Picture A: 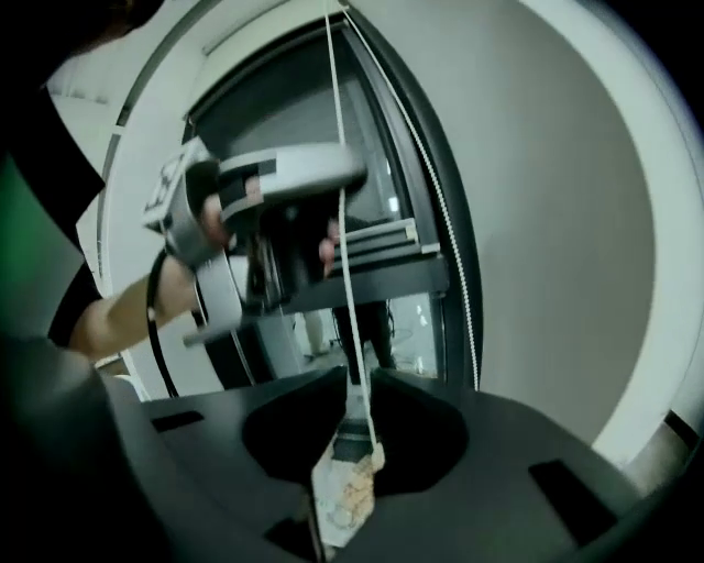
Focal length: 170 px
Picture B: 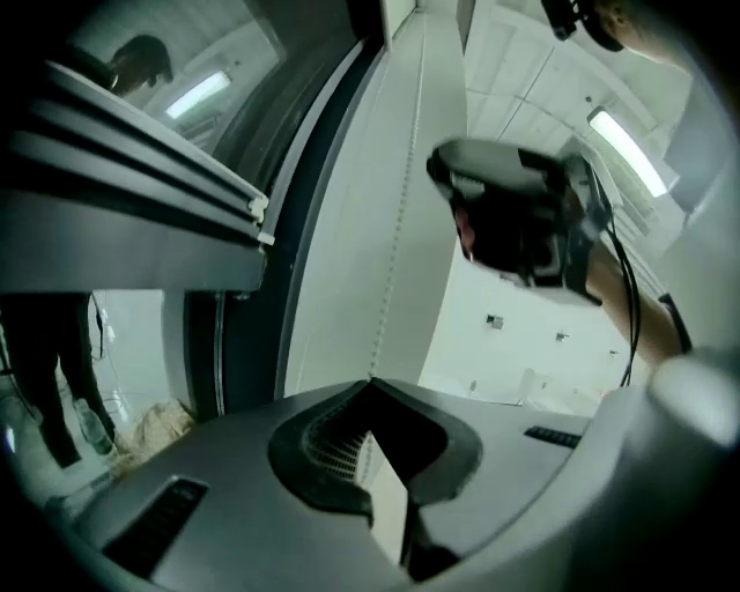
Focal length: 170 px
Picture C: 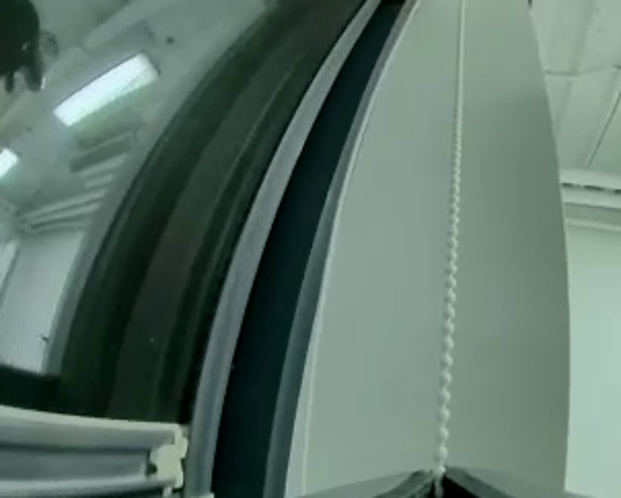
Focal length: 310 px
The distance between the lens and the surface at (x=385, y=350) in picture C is 0.26 m.
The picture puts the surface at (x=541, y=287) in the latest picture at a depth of 0.21 m.
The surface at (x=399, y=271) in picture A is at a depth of 0.31 m.
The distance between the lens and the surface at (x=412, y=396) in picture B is 0.08 m.
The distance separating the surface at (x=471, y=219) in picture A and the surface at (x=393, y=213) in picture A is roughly 0.14 m.
